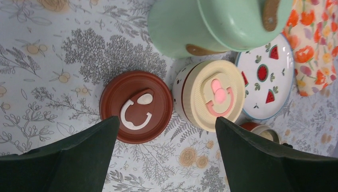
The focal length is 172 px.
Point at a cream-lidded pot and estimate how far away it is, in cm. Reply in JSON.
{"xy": [209, 96], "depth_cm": 26.2}
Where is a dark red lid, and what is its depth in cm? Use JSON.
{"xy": [135, 104], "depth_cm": 25.8}
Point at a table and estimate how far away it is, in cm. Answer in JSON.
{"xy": [48, 59], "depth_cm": 21.9}
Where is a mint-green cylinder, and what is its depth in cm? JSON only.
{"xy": [207, 28], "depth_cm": 15.8}
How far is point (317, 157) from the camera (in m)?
0.063
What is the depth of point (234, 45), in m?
0.163
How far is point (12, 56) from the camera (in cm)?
20.4
